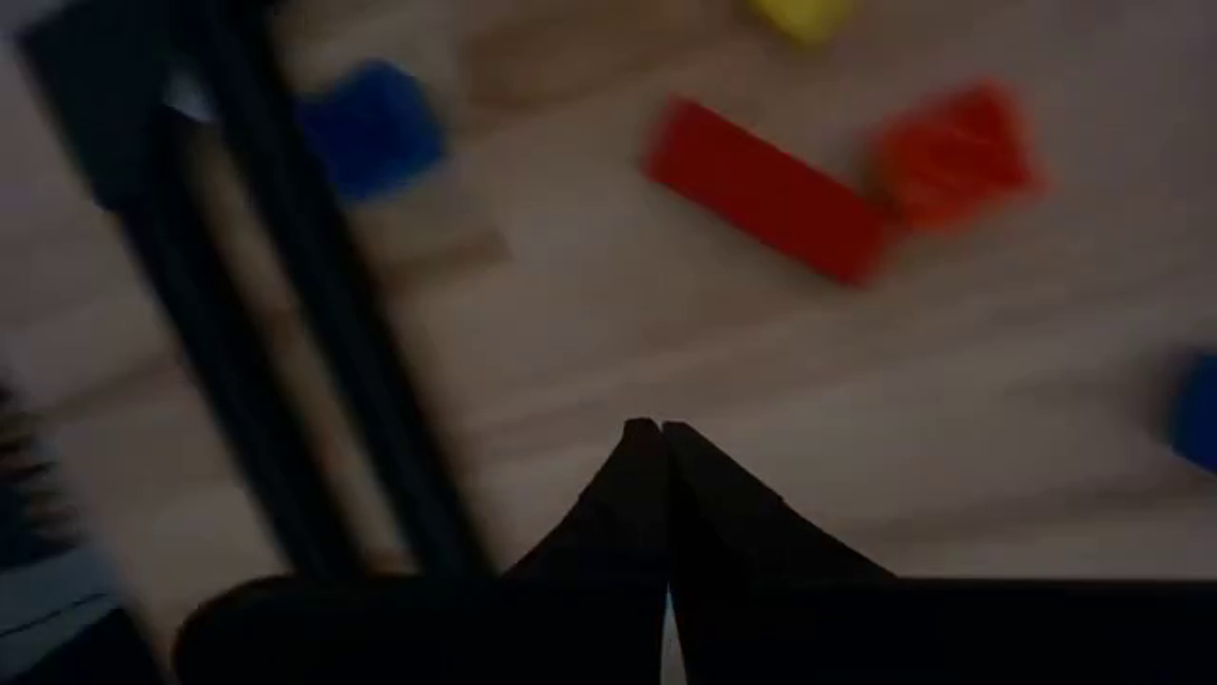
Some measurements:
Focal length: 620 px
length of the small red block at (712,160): 7.4 cm
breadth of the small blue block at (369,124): 3.7 cm
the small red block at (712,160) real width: 2.4 cm
